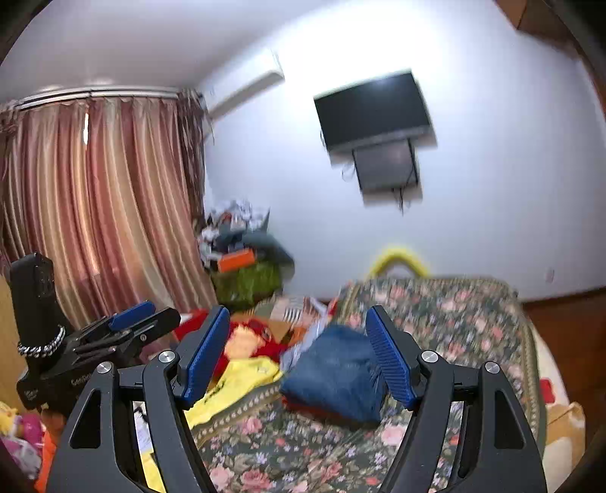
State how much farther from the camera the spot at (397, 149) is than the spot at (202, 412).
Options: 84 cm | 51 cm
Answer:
84 cm
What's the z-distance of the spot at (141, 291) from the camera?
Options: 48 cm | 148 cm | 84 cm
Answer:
148 cm
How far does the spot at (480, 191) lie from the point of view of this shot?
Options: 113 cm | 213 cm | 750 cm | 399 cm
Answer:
113 cm
